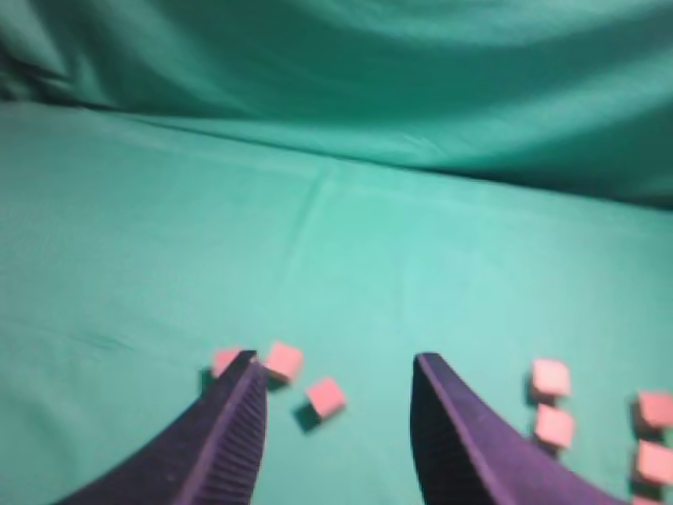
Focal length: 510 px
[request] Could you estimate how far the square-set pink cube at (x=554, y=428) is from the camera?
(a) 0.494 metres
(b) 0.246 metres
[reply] (a) 0.494 metres
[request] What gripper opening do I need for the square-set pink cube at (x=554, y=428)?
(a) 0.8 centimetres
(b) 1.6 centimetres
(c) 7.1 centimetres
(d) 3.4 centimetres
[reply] (d) 3.4 centimetres
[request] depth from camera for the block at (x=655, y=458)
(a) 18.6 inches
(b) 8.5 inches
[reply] (a) 18.6 inches
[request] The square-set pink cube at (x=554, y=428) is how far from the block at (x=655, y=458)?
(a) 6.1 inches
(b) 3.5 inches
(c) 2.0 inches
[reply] (b) 3.5 inches
